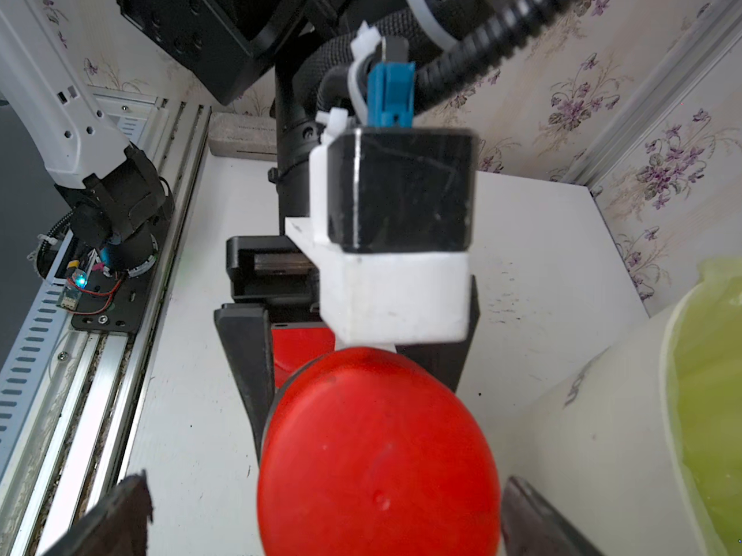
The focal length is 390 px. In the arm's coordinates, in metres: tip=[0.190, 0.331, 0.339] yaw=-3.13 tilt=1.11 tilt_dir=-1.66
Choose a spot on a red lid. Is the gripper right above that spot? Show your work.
Red lid: at (381, 495)
Going straight down, the gripper lands at: (318, 504)
Error right in the picture ≈ 0.015 m
Error up in the picture ≈ 0.003 m
Picture right, in the arm's axes = (cos(yaw), sin(yaw)) = (cos(-3.13), sin(-3.13)) = (-1.000, -0.012)
Picture up, in the arm's axes = (-sin(yaw), cos(yaw)) = (0.012, -1.000)
Move = error right * picture right + error up * picture up = 0.015 * (-1.000, -0.012) + 0.003 * (0.012, -1.000) = (-0.015, -0.003) m
New position = tip + move = (0.190, 0.331) + (-0.015, -0.003) = (0.175, 0.328) m
Distance to move = sqrt((-0.015)^2 + (-0.003)^2) = 0.015 m
Lined up (within 0.02 m)? 0.015 < 0.02, so yes
